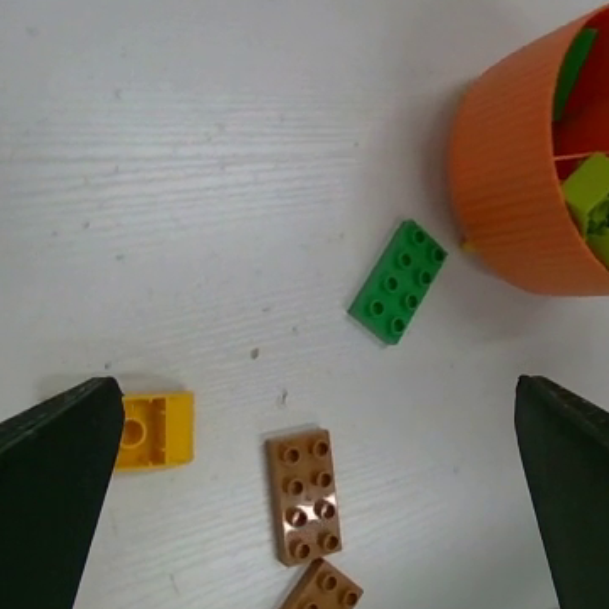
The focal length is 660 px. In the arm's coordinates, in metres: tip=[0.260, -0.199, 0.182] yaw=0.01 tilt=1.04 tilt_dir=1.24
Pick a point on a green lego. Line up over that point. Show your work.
Green lego: pixel (386, 305)
Where the gripper would land: (141, 378)
Offset right in the image: about 0.127 m
Offset up in the image: about 0.037 m
Image right, in the arm's axes = (cos(yaw), sin(yaw)) = (cos(0.01), sin(0.01)) = (1.000, 0.010)
Image up, in the arm's axes = (-sin(yaw), cos(yaw)) = (-0.010, 1.000)
Move = offset right * image right + offset up * image up = 0.127 * (1.000, 0.010) + 0.037 * (-0.010, 1.000) = (0.127, 0.038) m
New position = tip + move = (0.260, -0.199) + (0.127, 0.038) = (0.387, -0.161) m
Distance to move = sqrt(0.127^2 + 0.038^2) = 0.133 m
Lined up already (within 0.02 m)? 0.133 >= 0.02, so no
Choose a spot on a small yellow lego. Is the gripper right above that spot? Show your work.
Small yellow lego: pixel (156, 437)
Where the gripper would land: (141, 378)
Offset right in the image: about 0.003 m
Offset up in the image: about -0.025 m
Image right, in the arm's axes = (cos(yaw), sin(yaw)) = (cos(0.01), sin(0.01)) = (1.000, 0.010)
Image up, in the arm's axes = (-sin(yaw), cos(yaw)) = (-0.010, 1.000)
Move = offset right * image right + offset up * image up = 0.003 * (1.000, 0.010) + (-0.025) * (-0.010, 1.000) = (0.003, -0.025) m
New position = tip + move = (0.260, -0.199) + (0.003, -0.025) = (0.263, -0.224) m
Distance to move = sqrt(0.003^2 + (-0.025)^2) = 0.025 m
Lined up (within 0.02 m)? 0.025 >= 0.02, so no
